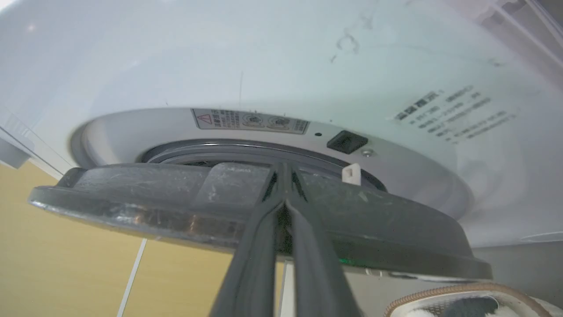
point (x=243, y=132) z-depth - 163 millimeters
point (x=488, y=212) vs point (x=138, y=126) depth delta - 45 millimeters
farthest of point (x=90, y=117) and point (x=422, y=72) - point (x=90, y=117)
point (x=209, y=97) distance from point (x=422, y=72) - 90 millimeters
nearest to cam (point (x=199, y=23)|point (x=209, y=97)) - point (x=199, y=23)
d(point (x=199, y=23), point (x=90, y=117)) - 112 millimeters
